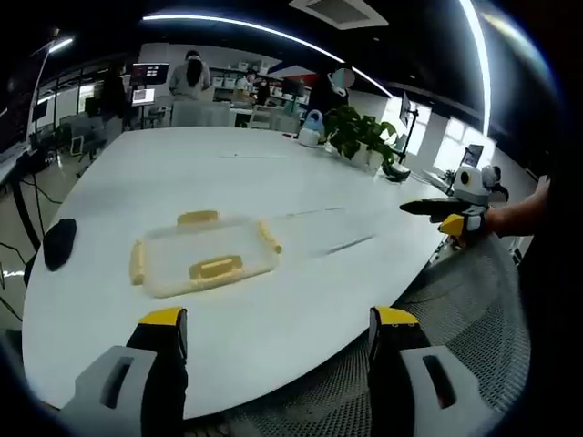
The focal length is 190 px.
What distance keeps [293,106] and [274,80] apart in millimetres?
1770

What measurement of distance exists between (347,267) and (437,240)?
0.392 m

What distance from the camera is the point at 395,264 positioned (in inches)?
11.98

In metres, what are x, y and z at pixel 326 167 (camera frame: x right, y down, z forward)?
(0.145, -0.197, 0.693)

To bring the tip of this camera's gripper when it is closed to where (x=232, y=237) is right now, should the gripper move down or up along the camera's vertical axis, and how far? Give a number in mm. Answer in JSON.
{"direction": "up", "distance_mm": 27}

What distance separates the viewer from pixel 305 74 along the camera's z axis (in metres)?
4.487

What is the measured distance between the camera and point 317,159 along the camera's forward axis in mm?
769

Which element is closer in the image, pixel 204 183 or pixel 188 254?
pixel 188 254

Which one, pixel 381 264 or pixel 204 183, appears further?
pixel 204 183

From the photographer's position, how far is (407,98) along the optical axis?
1.663 metres

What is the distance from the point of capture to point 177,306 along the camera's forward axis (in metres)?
0.159

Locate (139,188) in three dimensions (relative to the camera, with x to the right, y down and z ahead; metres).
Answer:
(-0.307, -0.066, 0.309)

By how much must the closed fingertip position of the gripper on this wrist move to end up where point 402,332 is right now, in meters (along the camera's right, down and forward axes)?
(0.062, 0.007, -0.050)

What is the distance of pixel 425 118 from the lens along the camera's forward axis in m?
4.078

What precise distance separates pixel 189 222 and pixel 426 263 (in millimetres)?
461

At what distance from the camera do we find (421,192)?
2.879 feet

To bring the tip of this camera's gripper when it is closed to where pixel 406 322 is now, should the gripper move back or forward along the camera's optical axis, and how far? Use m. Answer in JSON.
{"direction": "back", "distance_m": 0.044}

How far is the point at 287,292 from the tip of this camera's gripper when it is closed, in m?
0.093

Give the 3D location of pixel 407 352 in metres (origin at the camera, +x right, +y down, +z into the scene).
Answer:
(0.054, 0.059, 0.058)

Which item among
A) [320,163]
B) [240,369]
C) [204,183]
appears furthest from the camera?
[320,163]

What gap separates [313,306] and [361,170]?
2.509 feet

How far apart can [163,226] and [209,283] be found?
0.422ft

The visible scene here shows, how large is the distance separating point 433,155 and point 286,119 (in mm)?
4555

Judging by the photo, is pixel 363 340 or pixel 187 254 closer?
pixel 363 340

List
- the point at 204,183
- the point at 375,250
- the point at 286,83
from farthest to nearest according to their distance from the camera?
the point at 286,83 → the point at 204,183 → the point at 375,250

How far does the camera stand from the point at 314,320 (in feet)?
0.613

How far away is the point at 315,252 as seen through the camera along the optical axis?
0.282m
